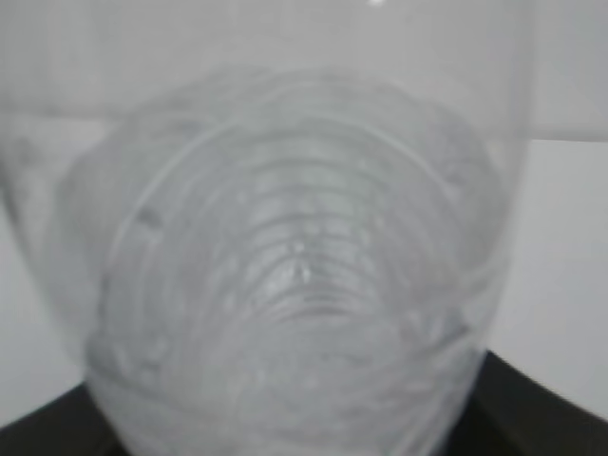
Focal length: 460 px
> Out of pixel (589, 54) and pixel (562, 288), which is closer in?
Pixel (562, 288)
> Need depth of pixel (564, 60) from the camera. Give it in centimetres. Spell it out.
Forty-two centimetres
> Now find how far pixel (577, 156) is from pixel (589, 54). Give it in centimetres. Spell it out.
Nine centimetres
> How far is pixel (537, 158) from where the picture was taken (centimetres)? Spell it out.
Forty-four centimetres
> From where the camera stands, is pixel (577, 156) or pixel (50, 380) closer?
Pixel (50, 380)
